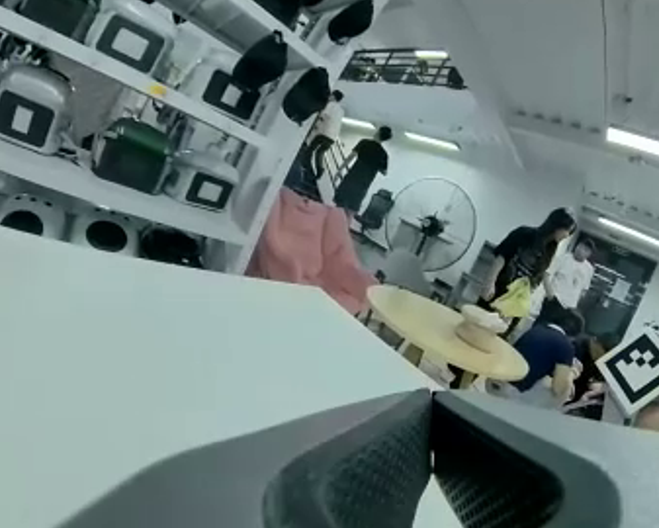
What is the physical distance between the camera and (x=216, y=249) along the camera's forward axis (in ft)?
5.292

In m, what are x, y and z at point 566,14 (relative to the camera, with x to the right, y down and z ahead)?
(1.507, -1.799, 1.203)

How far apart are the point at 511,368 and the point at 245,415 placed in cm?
75.3

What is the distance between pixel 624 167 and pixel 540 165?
1.310 meters

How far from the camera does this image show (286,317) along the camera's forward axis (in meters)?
0.443

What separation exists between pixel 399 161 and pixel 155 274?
526.6 centimetres

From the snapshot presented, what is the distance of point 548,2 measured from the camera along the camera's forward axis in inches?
48.07

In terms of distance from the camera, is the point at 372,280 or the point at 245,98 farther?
the point at 372,280

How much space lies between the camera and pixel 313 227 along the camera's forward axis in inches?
75.70

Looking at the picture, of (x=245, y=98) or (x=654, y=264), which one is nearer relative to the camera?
(x=245, y=98)

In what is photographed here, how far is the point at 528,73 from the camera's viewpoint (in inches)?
80.75

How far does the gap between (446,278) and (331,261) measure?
2939mm

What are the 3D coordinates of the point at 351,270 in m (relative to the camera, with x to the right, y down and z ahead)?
(0.128, 0.042, 1.812)

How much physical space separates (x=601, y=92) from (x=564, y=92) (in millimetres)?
403

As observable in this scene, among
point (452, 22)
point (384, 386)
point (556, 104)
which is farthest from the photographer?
point (556, 104)

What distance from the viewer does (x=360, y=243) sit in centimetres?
519.8

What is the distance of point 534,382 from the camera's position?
4.605ft

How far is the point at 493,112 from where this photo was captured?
2.733 metres

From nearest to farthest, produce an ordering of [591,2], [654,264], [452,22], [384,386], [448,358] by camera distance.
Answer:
[384,386], [448,358], [591,2], [452,22], [654,264]

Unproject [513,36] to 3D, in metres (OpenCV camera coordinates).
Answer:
(1.414, -1.972, 1.750)

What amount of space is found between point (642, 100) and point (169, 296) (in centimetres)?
317.1

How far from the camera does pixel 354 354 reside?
1.375ft
